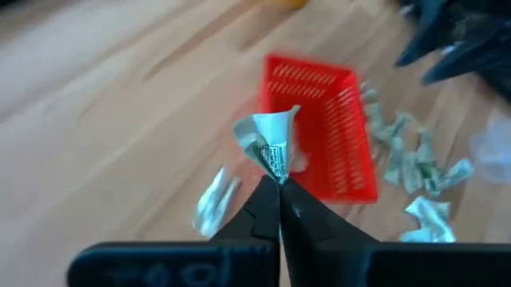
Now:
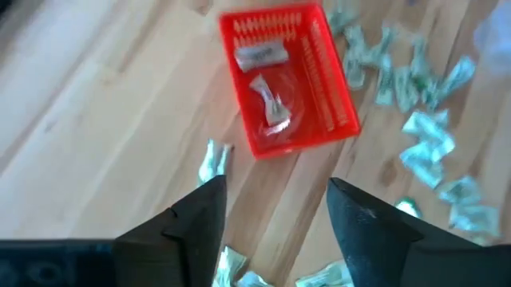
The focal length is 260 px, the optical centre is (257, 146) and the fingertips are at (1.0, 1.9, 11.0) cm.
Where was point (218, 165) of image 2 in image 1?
[221, 200]
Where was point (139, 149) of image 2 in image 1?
[139, 161]
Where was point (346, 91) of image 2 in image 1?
[368, 160]
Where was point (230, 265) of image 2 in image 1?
out of view
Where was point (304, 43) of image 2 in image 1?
[329, 104]
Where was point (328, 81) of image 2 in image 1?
[349, 147]
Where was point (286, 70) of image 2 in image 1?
[304, 123]
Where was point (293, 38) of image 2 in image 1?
[319, 96]
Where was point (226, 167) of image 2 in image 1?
[229, 205]
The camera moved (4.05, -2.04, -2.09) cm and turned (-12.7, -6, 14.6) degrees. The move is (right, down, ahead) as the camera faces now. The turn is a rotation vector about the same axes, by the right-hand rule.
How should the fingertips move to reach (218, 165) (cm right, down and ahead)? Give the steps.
Match in image 1: (221, 200)
Lens distortion: small
With the camera's turn undone = (221, 200) rotated by (12.7, 6, -14.6) degrees = (256, 146)
Disparity in x = 256 − 218 = 38 px
Pixels from centre = 256 − 257 = -1 px
Depth = (focal length × move right − pixels from centre × move ahead) / disparity = (260 × 4.05 − (-1) × (-2.09)) / 38 = (1053 − 2.09) / 38 = 1050.91 / 38 = 27.7 cm
Right of the camera = (x − centre x) × depth / focal length = (218 − 257) × 27.7 / 260 = -4.2 cm
Down from the camera = (y − centre y) × depth / focal length = (165 − 146) × 27.7 / 260 = 2.0 cm
Offset = (right, down, depth) − fingertips = (-4.2, 2.0, 27.7) − (1.0, 1.9, 11.0) = (-5.2, 0.1, 16.7) cm
Would the fingertips close on that exact spot? no
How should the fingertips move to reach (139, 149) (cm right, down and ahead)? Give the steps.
Match in image 1: (139, 161)
Lens distortion: small
With the camera's turn undone = (139, 161) rotated by (12.7, 6, -14.6) degrees = (170, 129)
Disparity in x = 170 − 139 = 31 px
Pixels from centre = 170 − 257 = -87 px
Depth = (focal length × move right − pixels from centre × move ahead) / disparity = (260 × 4.05 − (-87) × (-2.09)) / 31 = (1053 − 181.83) / 31 = 871.17 / 31 = 28.1 cm
Right of the camera = (x − centre x) × depth / focal length = (139 − 257) × 28.1 / 260 = -12.8 cm
Down from the camera = (y − centre y) × depth / focal length = (149 − 146) × 28.1 / 260 = 0.3 cm
Offset = (right, down, depth) − fingertips = (-12.8, 0.3, 28.1) − (1.0, 1.9, 11.0) = (-13.8, -1.6, 17.1) cm
Would the fingertips close on that exact spot? no
